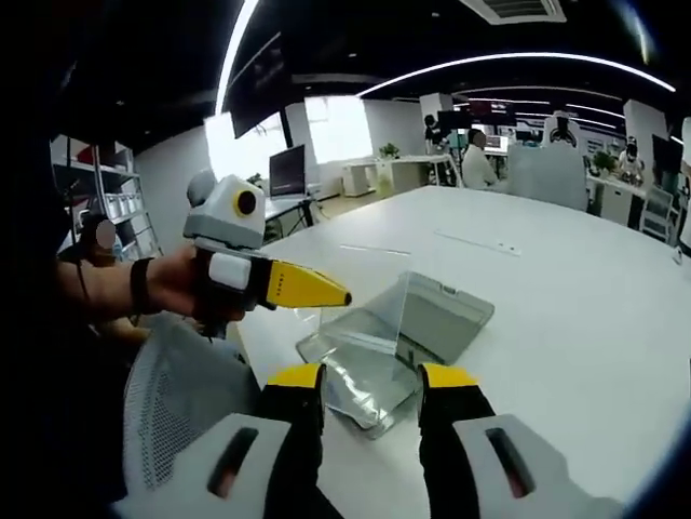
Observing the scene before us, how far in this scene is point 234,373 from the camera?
10.88 inches

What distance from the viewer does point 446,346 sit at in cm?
25.7

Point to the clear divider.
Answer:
(362, 297)

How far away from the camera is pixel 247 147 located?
333.1 centimetres

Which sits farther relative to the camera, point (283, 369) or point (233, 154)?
point (233, 154)

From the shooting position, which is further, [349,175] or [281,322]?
[349,175]

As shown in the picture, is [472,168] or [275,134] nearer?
[472,168]

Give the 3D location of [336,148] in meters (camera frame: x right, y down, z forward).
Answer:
(-0.594, -2.483, 4.461)

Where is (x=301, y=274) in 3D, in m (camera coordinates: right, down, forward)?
(-0.036, 0.006, 0.130)

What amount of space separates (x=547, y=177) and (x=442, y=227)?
75.2 centimetres

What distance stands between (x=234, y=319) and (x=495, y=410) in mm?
297

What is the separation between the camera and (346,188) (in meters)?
4.65

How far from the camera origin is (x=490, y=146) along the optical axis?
7.922 feet

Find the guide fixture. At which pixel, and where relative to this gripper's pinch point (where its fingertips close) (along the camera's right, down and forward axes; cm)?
[420, 323], offset (6.8, 2.9, 17.8)

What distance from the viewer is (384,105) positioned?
4674 mm

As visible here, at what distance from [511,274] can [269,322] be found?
1.653ft

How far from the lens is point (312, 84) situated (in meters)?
3.32

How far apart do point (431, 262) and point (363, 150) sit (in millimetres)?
4996

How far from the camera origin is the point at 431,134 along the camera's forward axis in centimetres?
386.8

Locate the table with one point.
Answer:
(561, 291)
